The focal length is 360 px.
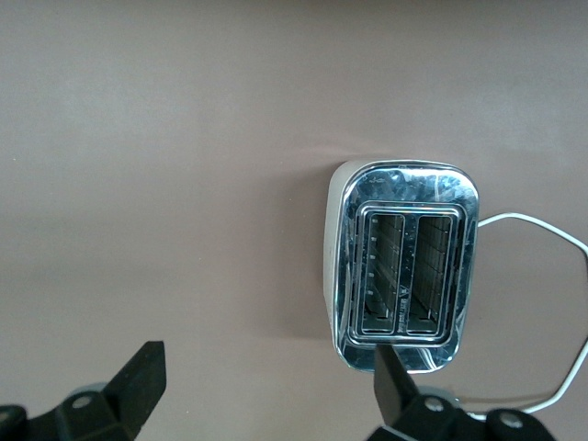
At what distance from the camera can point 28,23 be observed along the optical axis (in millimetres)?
509

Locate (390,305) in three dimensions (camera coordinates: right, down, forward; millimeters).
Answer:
(114, 100, 427)

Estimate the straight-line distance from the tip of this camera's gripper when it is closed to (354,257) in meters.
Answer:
0.24

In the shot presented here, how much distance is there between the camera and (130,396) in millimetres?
119

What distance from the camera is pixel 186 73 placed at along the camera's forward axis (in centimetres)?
52.4

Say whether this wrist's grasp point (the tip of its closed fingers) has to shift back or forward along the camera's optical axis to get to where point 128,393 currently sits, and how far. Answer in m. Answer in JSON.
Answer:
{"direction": "back", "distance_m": 0.047}

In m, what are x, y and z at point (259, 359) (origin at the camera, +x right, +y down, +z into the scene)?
(-0.064, 0.239, 0.615)

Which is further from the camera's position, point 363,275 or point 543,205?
point 543,205

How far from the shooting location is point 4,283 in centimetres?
58.2

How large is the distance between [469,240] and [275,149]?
0.992ft

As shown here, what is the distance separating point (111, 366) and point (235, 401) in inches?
8.85

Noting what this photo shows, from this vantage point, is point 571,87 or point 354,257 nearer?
point 354,257

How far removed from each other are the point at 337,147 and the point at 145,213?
0.32m

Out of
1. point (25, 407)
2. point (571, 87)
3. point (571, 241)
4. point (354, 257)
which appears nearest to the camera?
point (354, 257)

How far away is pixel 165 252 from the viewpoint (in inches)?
22.68

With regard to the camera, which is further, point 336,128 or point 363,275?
point 336,128

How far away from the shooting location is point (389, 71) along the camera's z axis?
0.53 m

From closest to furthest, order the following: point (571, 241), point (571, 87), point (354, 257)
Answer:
1. point (354, 257)
2. point (571, 87)
3. point (571, 241)

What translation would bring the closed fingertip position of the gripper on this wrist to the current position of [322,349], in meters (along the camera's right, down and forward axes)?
(0.055, 0.160, 0.448)

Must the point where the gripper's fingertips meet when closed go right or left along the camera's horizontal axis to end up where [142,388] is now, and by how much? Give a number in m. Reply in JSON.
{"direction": "left", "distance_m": 0.045}

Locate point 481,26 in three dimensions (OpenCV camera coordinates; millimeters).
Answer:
(271, -286, 514)

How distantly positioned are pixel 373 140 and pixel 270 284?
0.28m

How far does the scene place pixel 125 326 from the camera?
600 mm

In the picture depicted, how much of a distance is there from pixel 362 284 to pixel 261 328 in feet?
0.87

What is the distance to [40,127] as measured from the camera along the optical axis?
0.54m

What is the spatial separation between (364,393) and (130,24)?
27.71 inches

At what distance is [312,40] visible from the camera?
516 mm
